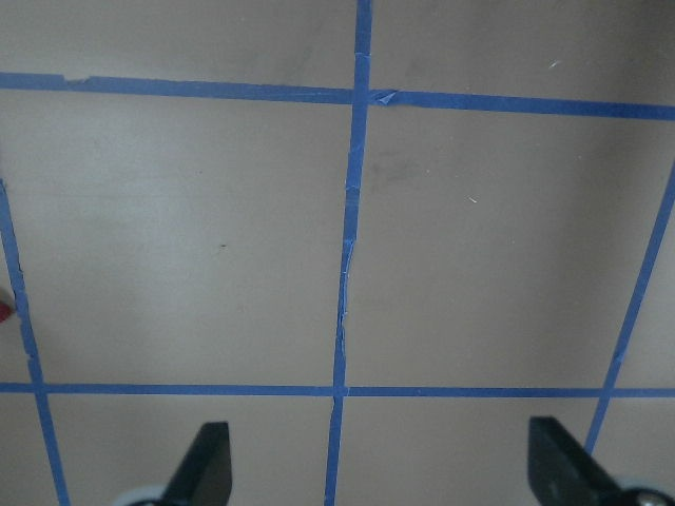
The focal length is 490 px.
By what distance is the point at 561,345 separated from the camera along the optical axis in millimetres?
406

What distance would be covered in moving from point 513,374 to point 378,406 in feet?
0.385

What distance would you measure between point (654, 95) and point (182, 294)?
362mm

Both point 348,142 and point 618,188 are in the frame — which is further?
point 618,188

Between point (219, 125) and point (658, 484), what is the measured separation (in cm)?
52.2

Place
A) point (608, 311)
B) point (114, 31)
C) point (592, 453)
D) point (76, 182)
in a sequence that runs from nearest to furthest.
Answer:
point (114, 31), point (76, 182), point (608, 311), point (592, 453)

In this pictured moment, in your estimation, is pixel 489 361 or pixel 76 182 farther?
pixel 489 361

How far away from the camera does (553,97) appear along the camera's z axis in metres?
0.329

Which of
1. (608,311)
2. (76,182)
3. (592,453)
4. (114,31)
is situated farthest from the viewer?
(592,453)

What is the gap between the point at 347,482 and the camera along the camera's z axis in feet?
1.478

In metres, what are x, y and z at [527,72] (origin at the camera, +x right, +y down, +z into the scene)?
(0.124, -0.120, 0.321)

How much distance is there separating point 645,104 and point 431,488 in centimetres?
36.8

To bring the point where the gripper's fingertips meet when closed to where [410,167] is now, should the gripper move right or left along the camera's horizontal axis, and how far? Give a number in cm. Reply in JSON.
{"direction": "right", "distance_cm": 3.8}

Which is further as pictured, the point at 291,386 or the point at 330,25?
the point at 291,386

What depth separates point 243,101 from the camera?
1.044ft

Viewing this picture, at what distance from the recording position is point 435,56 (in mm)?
315

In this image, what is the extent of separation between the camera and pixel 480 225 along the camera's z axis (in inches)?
14.20

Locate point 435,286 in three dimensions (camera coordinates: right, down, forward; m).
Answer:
(0.074, 0.024, 0.378)

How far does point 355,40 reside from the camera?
12.14 inches

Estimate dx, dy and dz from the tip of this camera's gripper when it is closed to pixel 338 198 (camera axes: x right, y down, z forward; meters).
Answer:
(-0.013, -0.097, 0.186)

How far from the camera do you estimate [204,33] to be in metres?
0.302

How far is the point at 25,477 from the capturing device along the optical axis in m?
0.427

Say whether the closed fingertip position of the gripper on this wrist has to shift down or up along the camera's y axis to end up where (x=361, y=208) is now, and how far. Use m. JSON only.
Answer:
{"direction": "up", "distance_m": 0.091}

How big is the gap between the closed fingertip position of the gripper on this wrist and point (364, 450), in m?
0.301

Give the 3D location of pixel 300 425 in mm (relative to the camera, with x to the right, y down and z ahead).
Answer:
(-34, 147, 422)

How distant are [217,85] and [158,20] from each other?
50 millimetres

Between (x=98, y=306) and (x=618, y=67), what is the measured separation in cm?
40.3
